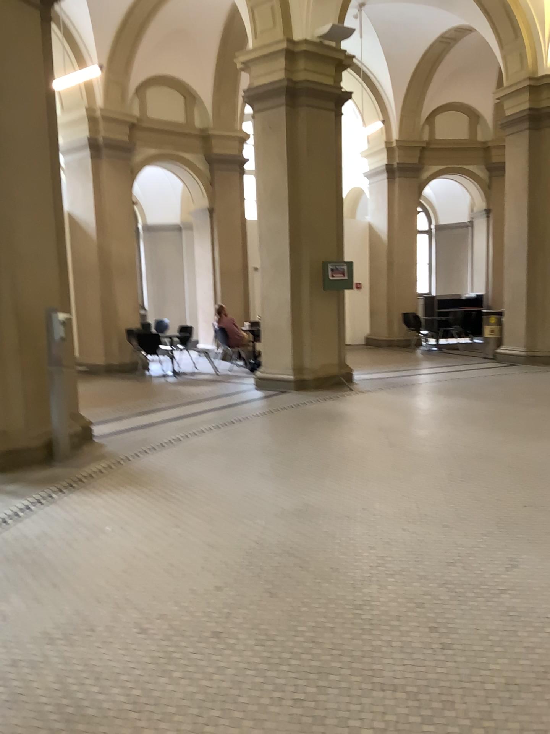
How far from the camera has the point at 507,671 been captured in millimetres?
2258

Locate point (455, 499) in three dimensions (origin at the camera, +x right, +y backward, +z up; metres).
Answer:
(1.19, -4.04, -0.89)

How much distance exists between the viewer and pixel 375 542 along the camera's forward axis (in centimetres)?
341

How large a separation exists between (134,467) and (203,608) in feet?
7.57

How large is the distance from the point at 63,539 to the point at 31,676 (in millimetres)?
1325

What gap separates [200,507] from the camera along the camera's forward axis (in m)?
4.02

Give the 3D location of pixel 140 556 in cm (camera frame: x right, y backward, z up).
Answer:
(-74, -332, -104)

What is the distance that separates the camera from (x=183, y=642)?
2.50 metres

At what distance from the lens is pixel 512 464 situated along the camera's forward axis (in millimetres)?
4684

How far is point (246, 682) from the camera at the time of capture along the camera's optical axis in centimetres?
223

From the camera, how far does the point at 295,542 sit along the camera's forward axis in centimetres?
344

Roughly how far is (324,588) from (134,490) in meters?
1.94

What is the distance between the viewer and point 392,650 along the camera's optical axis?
2.39 meters

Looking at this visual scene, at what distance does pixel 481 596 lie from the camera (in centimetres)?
278

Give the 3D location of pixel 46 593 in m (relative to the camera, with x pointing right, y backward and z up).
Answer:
(-1.11, -2.95, -1.10)

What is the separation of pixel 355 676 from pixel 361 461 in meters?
2.71
